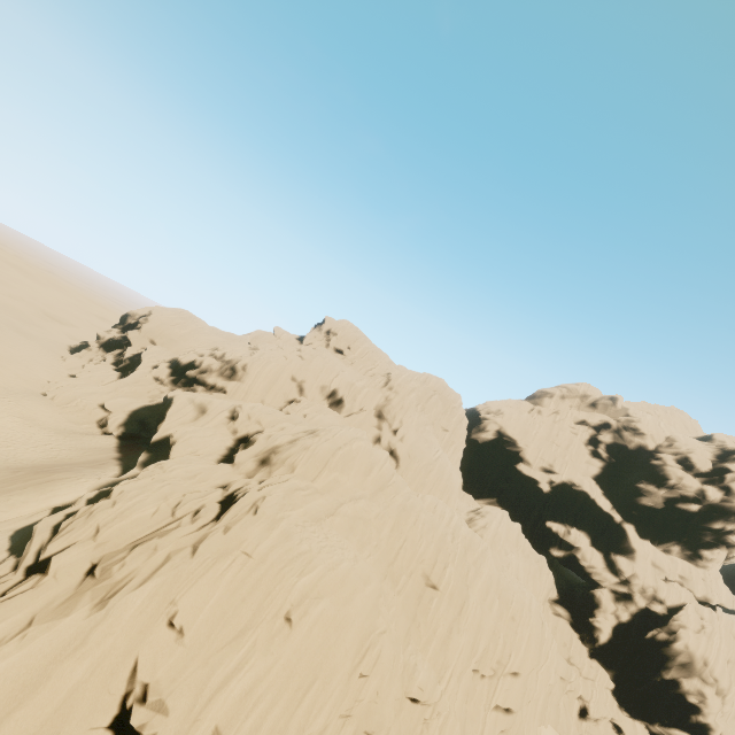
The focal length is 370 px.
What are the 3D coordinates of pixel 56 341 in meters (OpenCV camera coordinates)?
(-57.11, -4.75, 67.56)

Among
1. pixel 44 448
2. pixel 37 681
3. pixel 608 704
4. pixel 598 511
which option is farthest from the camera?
pixel 598 511

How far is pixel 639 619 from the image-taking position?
41.0m

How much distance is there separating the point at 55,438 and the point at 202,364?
1576 centimetres

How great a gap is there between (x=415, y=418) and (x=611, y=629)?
31.5m

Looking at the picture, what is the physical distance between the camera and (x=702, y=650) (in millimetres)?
37750

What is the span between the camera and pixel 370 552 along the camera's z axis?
21.9 metres

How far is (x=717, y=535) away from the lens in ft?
145

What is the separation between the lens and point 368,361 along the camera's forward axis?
54.3 m

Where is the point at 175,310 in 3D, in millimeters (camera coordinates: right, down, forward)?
(-34547, -10209, 66000)

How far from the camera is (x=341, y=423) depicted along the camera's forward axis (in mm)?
41312

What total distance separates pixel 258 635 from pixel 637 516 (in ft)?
170

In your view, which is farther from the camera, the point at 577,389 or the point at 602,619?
the point at 577,389

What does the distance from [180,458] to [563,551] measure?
158ft

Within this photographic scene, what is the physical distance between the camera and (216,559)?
14609 mm

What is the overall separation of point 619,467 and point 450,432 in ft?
81.8

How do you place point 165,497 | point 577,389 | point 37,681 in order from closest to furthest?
point 37,681
point 165,497
point 577,389

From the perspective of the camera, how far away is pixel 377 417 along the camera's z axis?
149ft

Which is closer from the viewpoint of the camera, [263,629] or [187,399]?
[263,629]

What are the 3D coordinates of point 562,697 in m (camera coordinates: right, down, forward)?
(19.61, 33.27, 37.03)

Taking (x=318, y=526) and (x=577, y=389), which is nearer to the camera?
(x=318, y=526)

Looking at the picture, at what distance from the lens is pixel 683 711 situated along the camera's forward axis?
38312 mm

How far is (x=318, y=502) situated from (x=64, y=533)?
1150cm
